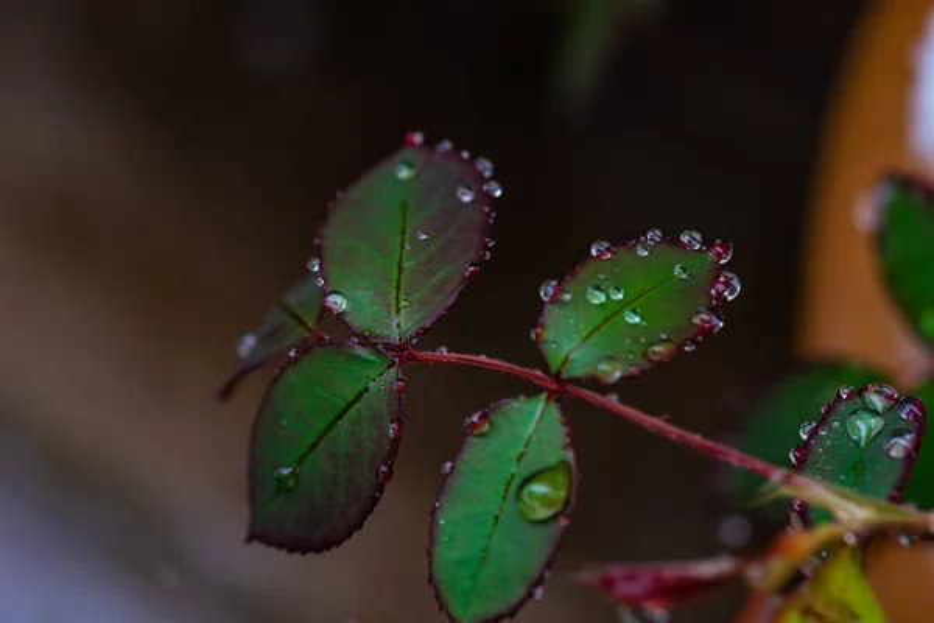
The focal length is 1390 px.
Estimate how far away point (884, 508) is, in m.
0.13
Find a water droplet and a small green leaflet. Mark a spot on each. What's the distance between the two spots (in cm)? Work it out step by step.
Water droplet: at (545, 492), depth ≈ 13.2 cm
Small green leaflet: at (324, 446), depth ≈ 13.6 cm
Gap across the image ≈ 2.2 cm
Depth gap = 13.6 − 13.2 = 0.4 cm
Total distance = √(gap across the image² + depth gap²) = √(2.2² + 0.4²) = 2.2 cm
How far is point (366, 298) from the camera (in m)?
0.14
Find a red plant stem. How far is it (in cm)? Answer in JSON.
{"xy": [614, 408], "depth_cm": 13.2}
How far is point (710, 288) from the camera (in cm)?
13.2
